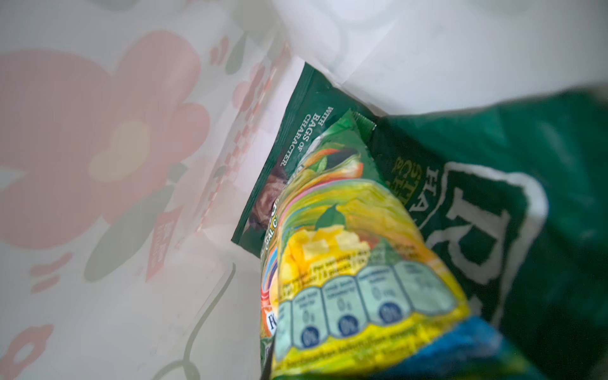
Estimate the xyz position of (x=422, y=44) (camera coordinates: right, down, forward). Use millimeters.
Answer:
(43, -50, 71)

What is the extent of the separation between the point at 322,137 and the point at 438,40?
75mm

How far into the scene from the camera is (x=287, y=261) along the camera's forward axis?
9.0cm

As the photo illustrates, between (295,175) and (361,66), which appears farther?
(295,175)

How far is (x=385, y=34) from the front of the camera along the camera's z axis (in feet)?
0.253

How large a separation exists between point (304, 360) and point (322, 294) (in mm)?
18

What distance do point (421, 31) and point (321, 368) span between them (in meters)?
0.101

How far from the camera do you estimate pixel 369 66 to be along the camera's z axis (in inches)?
3.93

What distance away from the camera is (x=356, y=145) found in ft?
0.388

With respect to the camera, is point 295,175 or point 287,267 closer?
point 287,267

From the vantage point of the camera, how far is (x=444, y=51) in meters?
0.068

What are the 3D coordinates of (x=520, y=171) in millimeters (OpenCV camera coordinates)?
(70, -10, 65)

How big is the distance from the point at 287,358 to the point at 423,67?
0.104 m

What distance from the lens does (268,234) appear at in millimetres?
137

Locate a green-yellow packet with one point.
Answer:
(345, 246)

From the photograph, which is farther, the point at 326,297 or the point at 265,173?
the point at 265,173

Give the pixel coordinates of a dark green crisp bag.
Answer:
(526,197)

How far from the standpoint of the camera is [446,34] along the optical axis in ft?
0.210

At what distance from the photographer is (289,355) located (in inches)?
2.58
